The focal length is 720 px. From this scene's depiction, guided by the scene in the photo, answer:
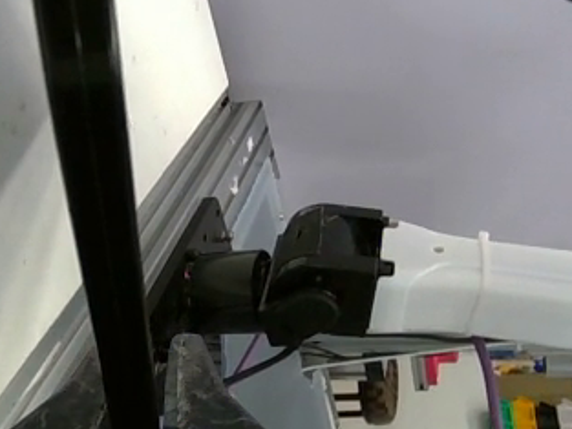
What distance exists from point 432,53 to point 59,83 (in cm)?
69.3

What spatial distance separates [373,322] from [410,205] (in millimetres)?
348

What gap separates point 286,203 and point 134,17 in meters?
0.378

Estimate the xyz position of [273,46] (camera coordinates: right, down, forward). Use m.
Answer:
(-0.015, -0.168, 0.741)

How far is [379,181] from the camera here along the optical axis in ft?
2.633

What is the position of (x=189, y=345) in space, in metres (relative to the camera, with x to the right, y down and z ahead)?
(-0.018, 0.024, 0.130)

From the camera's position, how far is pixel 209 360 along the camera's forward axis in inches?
4.84

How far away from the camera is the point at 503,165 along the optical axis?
76.7cm

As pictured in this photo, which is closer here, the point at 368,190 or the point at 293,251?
the point at 293,251

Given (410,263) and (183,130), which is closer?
(410,263)

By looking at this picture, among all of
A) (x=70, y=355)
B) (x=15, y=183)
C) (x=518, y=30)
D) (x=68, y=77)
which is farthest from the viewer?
(x=518, y=30)

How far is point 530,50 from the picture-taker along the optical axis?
704mm

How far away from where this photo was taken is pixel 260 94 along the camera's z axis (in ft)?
2.536

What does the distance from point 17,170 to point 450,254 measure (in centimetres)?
27.8

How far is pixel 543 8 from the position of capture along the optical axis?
0.683 meters

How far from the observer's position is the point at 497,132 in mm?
750

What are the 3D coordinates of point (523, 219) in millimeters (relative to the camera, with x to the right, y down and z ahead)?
(247, 7, 795)

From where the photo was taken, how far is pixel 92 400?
0.098 m

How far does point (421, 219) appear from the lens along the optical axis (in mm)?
819

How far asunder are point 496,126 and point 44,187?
50.4 cm

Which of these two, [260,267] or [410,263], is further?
[260,267]

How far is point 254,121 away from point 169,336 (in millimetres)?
324

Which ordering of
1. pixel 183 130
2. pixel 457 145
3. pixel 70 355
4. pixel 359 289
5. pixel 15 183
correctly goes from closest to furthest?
pixel 15 183 < pixel 70 355 < pixel 359 289 < pixel 183 130 < pixel 457 145
